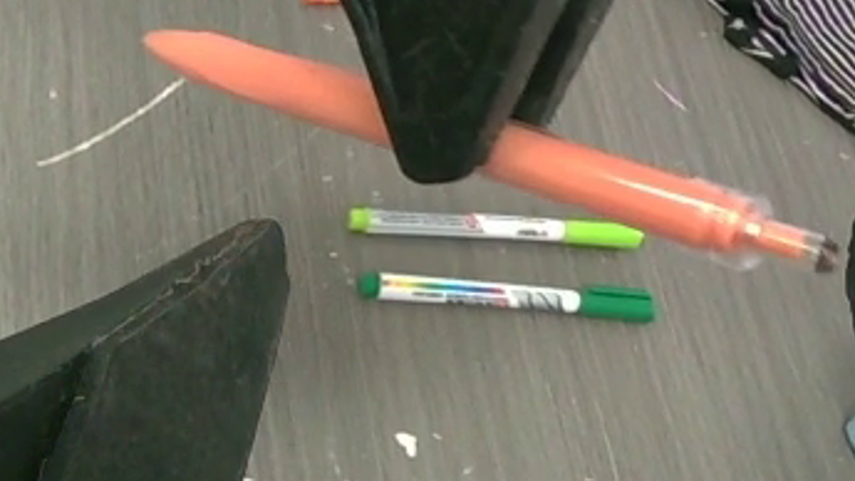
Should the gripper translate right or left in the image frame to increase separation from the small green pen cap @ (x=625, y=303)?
Left
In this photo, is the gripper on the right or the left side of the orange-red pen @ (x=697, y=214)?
Left
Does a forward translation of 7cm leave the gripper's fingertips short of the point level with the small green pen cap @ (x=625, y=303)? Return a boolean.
True
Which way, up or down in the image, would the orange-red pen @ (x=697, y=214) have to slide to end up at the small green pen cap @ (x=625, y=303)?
Down
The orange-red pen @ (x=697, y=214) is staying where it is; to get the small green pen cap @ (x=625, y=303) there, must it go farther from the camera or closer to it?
Closer
